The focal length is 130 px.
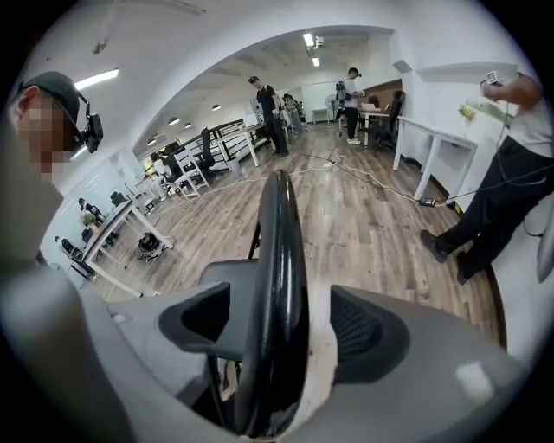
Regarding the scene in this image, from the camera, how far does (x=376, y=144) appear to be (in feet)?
6.91

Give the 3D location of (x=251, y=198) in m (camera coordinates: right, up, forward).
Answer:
(-0.365, 0.307, 1.740)

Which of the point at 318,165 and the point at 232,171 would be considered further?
the point at 232,171

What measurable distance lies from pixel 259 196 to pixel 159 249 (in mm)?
1547

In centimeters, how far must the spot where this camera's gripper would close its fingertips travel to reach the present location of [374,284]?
92.6

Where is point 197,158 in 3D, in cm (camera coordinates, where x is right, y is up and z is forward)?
(-176.7, 137.1, 243.8)

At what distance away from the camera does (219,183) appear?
247.9cm

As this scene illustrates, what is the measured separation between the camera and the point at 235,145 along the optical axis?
318.0cm

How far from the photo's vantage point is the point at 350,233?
3.303 ft

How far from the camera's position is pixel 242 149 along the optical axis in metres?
3.60

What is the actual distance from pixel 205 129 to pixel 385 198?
3.44 metres

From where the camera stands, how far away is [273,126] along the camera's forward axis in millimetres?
2411

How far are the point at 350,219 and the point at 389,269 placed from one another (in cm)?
54.4

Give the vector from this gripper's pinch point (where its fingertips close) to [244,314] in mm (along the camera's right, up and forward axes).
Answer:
(-113, -280, 290)

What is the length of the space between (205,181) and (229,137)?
1031 mm

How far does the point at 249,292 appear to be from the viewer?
1.503ft

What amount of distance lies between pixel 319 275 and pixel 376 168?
6.176 feet

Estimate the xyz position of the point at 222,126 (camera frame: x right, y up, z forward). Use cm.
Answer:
(-137.2, 230.6, 262.8)

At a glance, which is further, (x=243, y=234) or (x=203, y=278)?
(x=243, y=234)

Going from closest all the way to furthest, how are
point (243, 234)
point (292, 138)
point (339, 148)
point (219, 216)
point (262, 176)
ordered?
point (243, 234) → point (219, 216) → point (262, 176) → point (339, 148) → point (292, 138)

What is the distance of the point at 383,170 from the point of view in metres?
1.58

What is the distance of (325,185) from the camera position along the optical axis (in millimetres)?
1574

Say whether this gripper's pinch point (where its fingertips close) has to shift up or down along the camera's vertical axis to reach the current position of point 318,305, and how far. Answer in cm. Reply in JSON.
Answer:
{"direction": "down", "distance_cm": 46.6}

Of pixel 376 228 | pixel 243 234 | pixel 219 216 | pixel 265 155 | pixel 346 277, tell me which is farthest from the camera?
pixel 265 155

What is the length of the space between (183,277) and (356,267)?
4.892 ft

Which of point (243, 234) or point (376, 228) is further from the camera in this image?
point (243, 234)

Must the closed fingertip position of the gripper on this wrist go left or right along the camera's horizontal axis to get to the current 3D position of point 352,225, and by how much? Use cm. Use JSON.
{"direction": "right", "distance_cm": 66.2}
